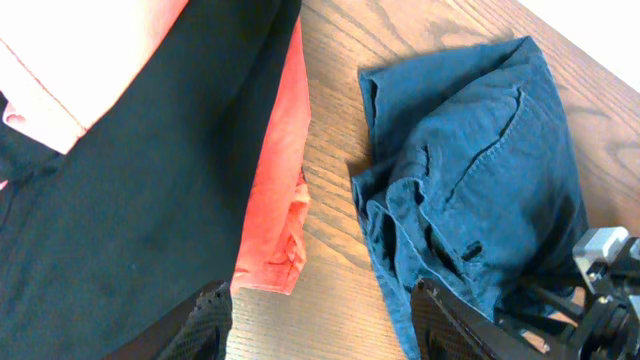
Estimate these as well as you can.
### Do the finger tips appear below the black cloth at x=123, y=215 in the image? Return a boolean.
True.

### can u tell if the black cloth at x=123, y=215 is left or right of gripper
To center on the black cloth at x=123, y=215, the arm must translate left.

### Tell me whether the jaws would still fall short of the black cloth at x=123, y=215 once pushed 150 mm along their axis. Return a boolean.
false

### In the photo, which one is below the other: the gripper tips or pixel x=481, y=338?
Pixel x=481, y=338 appears below the gripper tips in the photo.

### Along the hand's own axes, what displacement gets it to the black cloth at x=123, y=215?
The hand-frame displacement from the fingertips to the black cloth at x=123, y=215 is 126 mm left, 38 mm down and 103 mm forward.

